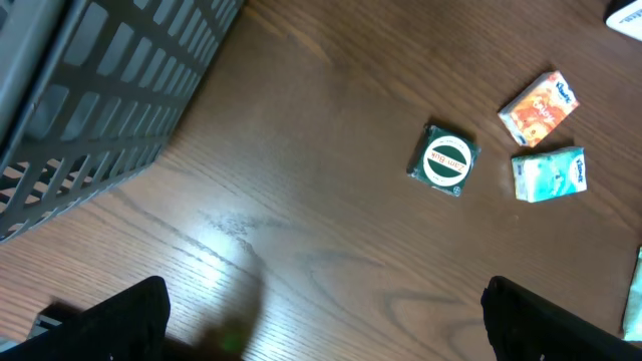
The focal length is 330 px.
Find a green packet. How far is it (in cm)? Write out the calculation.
Position in the image: (549, 173)
Endpoints: (546, 154), (554, 197)
Size in the image = √((554 - 546)² + (197 - 154)²) = 44 px
Physical size ≈ 5.2 cm
Distance from the camera = focal length × physical size / size in the image = 330 × 5.2 / 44 = 39.0 cm
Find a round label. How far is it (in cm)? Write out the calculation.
Position in the image: (446, 155)
Endpoints: (447, 135), (447, 186)
Size in the image = 186 - 135 = 51 px
Physical size ≈ 5.6 cm
Distance from the camera = focal length × physical size / size in the image = 330 × 5.6 / 51 = 36.2 cm
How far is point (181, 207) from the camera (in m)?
0.370
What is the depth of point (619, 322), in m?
0.439
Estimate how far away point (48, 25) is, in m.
0.108
